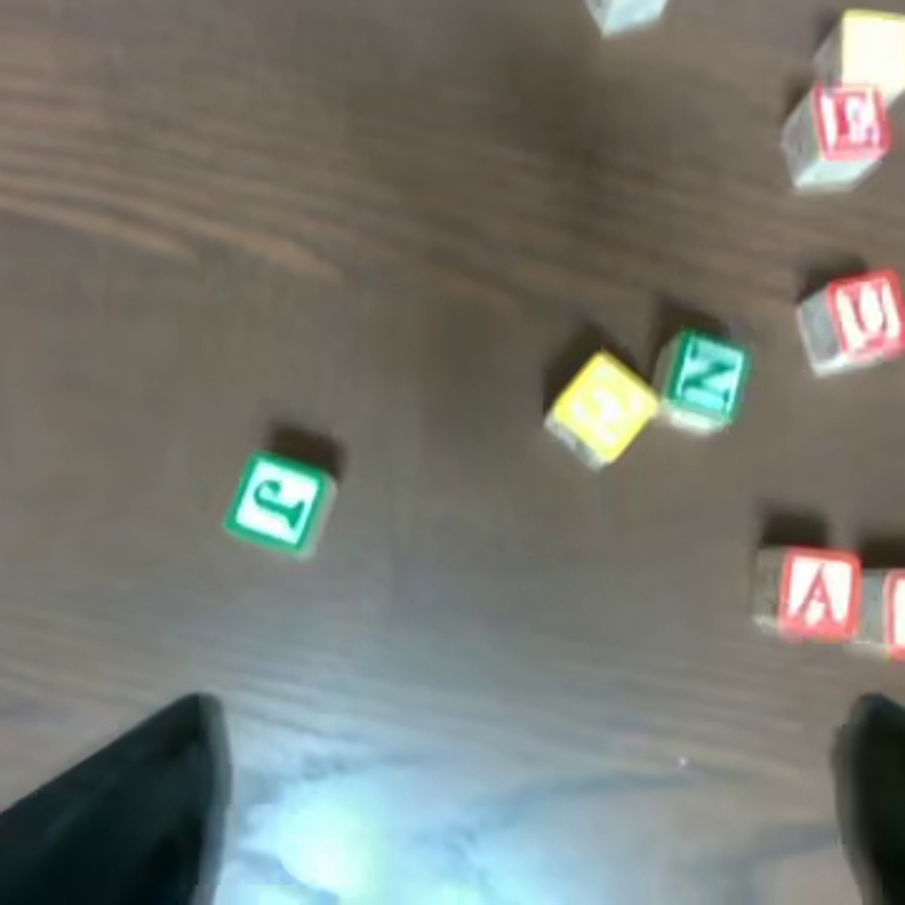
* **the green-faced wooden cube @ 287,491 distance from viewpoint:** 29 centimetres.
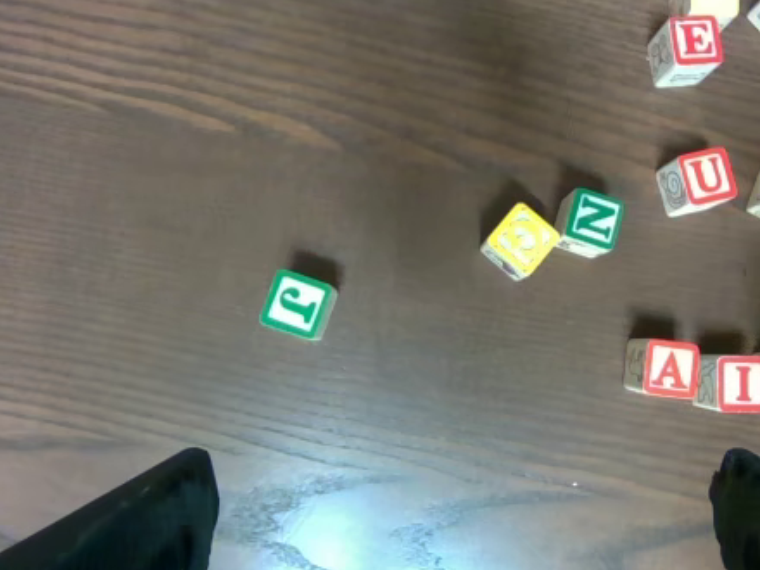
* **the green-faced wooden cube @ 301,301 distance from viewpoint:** 29 centimetres.
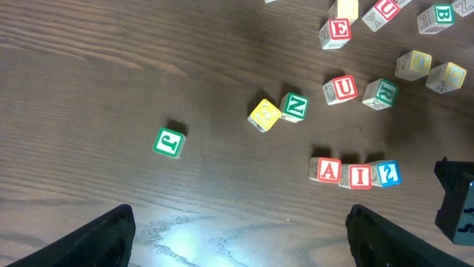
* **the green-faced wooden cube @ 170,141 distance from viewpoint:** 29 centimetres.
